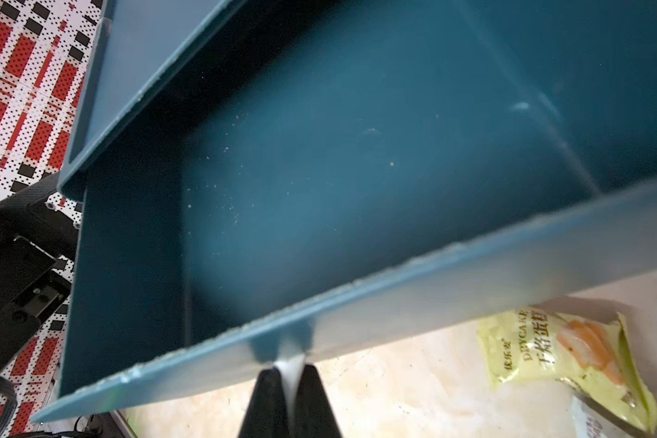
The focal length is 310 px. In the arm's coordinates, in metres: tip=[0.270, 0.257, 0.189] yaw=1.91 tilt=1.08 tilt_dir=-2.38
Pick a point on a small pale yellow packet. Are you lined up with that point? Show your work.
Small pale yellow packet: pixel (537, 345)
Going straight down, the gripper lands at: (439, 389)
Offset right in the image: about 0.064 m
Offset up in the image: about 0.022 m
Image right, in the arm's axes = (cos(yaw), sin(yaw)) = (cos(1.91), sin(1.91)) = (-0.333, 0.943)
Image up, in the arm's axes = (-sin(yaw), cos(yaw)) = (-0.943, -0.333)
Move = offset right * image right + offset up * image up = 0.064 * (-0.333, 0.943) + 0.022 * (-0.943, -0.333) = (-0.042, 0.053) m
Goal = tip + move = (0.270, 0.257) + (-0.042, 0.053) = (0.228, 0.310) m
Distance to move = sqrt((-0.042)^2 + 0.053^2) = 0.068 m
Lined up (within 0.02 m)? 0.068 >= 0.02, so no
